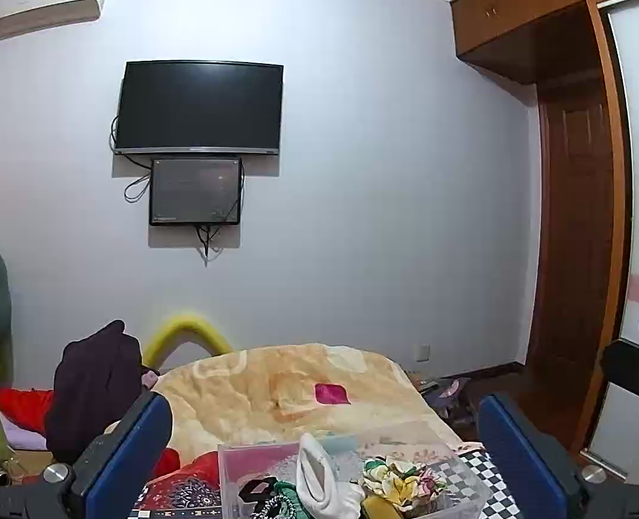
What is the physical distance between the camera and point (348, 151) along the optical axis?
1.762 meters

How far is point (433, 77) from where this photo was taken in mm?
1885

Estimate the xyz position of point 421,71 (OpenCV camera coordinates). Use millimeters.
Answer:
(570, -1075, 1857)

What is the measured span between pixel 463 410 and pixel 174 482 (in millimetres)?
1579

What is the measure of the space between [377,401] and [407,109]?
1551mm

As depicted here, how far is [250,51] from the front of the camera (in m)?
1.560

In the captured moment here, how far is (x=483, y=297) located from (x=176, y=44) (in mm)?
2210

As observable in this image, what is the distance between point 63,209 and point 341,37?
5.222 ft

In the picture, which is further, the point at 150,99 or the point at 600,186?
the point at 600,186

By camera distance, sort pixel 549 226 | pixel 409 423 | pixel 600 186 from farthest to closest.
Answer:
pixel 549 226, pixel 600 186, pixel 409 423

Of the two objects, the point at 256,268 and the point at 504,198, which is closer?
the point at 256,268

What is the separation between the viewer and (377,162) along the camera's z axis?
1.814 meters

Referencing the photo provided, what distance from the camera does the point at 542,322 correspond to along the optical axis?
6.908ft

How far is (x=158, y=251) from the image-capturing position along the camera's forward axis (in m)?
1.529

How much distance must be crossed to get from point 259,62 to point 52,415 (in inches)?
61.78

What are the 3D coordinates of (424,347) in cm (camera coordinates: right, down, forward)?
(60.6, 49.8, 202.7)

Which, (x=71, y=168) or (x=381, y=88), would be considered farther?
(x=381, y=88)

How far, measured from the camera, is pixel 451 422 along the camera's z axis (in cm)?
160.6

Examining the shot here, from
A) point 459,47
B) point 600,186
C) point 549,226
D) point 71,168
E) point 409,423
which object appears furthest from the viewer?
point 549,226

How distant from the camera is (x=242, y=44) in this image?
5.067 ft

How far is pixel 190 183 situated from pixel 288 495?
54.55 inches

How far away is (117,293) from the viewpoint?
1.480 metres

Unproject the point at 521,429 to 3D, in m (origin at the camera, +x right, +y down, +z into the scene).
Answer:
(0.057, 0.047, 0.085)
